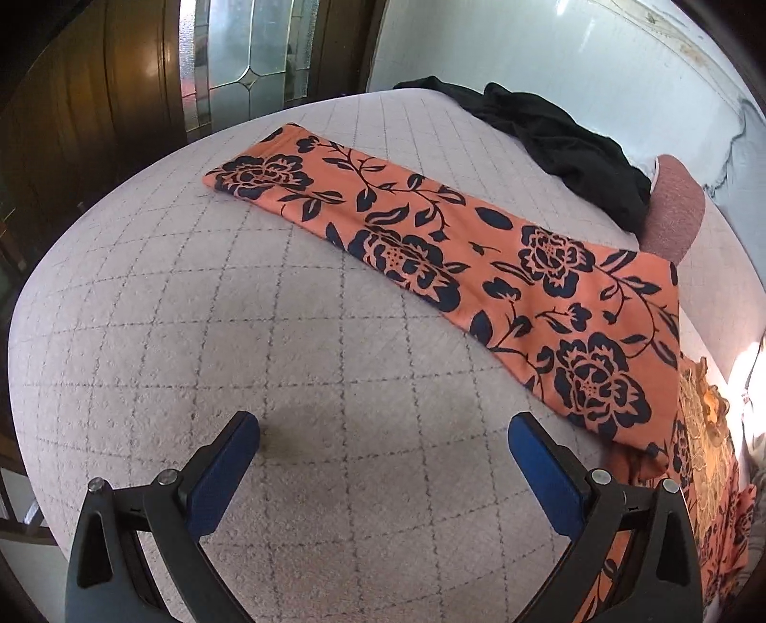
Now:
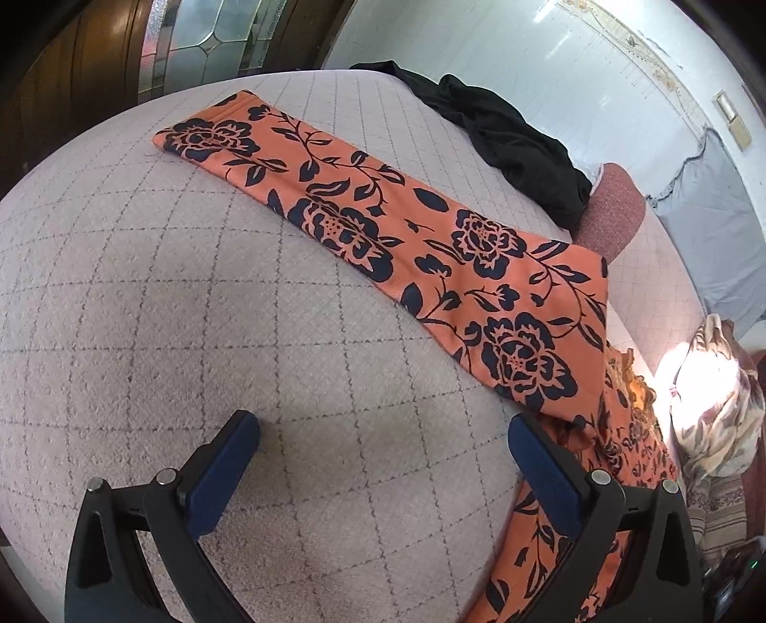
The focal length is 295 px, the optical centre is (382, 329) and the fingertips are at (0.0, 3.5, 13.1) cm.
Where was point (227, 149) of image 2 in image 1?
[280, 184]
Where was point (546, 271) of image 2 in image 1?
[616, 285]
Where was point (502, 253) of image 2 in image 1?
[571, 269]
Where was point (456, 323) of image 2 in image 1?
[528, 350]
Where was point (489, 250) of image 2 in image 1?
[558, 267]
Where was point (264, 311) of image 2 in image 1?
[329, 348]
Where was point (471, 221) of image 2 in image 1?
[537, 237]
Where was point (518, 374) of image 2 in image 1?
[592, 400]
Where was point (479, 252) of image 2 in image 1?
[548, 270]
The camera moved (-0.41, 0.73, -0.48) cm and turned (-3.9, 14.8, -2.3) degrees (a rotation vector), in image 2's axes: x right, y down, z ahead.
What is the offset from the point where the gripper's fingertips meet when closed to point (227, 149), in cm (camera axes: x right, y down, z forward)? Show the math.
In image 1: (280, 184)
Lens distortion: too large to triangulate
Estimated depth ≈ 16.0 cm
Right of the camera ≈ -11.0 cm
Down from the camera ≈ -12.8 cm
Offset = (right, down, depth) − fingertips = (-11.0, -12.8, 16.0) − (0.0, 3.5, 13.1) = (-11.0, -16.3, 2.9) cm
Between the fingers? no
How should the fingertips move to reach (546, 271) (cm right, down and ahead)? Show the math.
In image 1: (616, 285)
Lens distortion: too large to triangulate
Estimated depth ≈ 21.5 cm
Right of the camera ≈ 13.7 cm
Down from the camera ≈ -4.8 cm
Offset = (right, down, depth) − fingertips = (13.7, -4.8, 21.5) − (0.0, 3.5, 13.1) = (13.7, -8.3, 8.4) cm
Between the fingers? no
